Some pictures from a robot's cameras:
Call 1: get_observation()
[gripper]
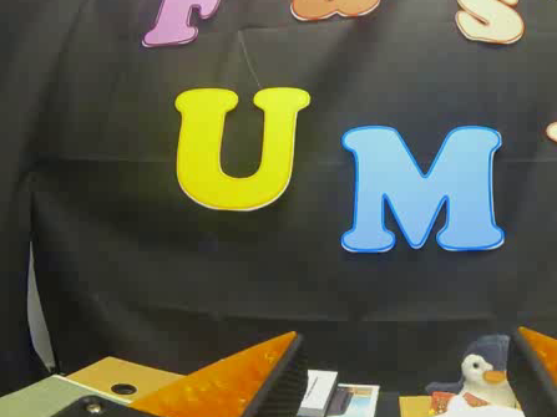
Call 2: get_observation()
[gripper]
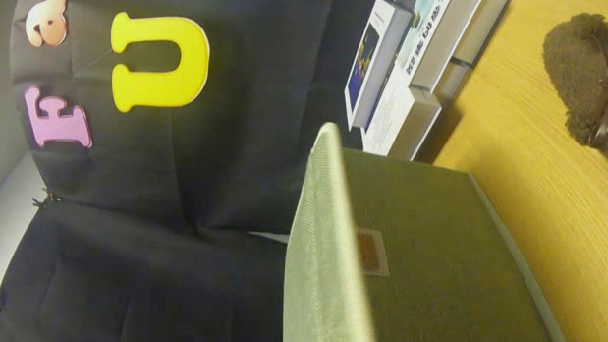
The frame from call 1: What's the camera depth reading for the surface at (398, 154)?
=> 747 millimetres
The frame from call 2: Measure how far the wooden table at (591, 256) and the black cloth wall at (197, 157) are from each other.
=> 835 millimetres
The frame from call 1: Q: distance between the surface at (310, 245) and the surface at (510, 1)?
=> 771 millimetres
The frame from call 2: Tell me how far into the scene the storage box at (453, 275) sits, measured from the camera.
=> 184 millimetres
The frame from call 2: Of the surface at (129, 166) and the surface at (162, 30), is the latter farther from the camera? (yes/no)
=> No
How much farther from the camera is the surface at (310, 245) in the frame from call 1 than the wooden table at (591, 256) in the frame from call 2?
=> 643 millimetres
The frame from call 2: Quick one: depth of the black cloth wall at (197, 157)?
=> 815 millimetres
